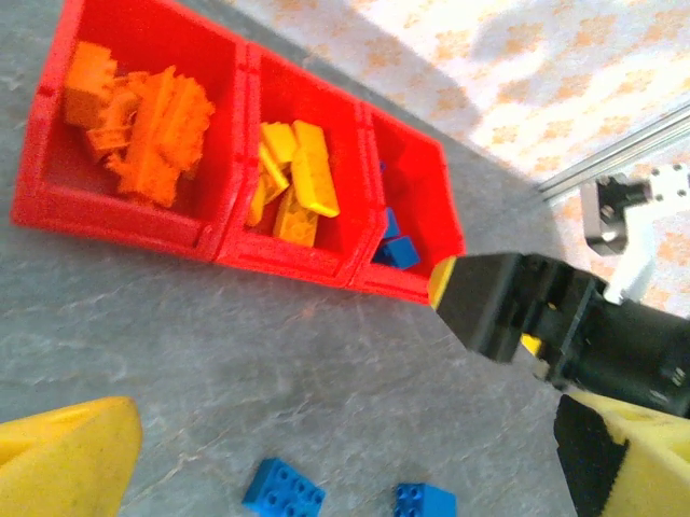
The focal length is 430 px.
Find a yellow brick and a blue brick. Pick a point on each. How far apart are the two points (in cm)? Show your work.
Yellow brick: at (315, 189), depth ~ 36.6 cm
Blue brick: at (421, 500), depth ~ 33.8 cm
Gap in the image plane ~ 26.9 cm
Depth gap = 36.6 - 33.8 = 2.8 cm
Distance = sqrt(gap in the image plane**2 + depth gap**2) = sqrt(26.9**2 + 2.8**2) = 27.0 cm
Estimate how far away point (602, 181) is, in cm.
24.0
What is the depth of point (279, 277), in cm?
37.2
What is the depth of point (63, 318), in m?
0.26
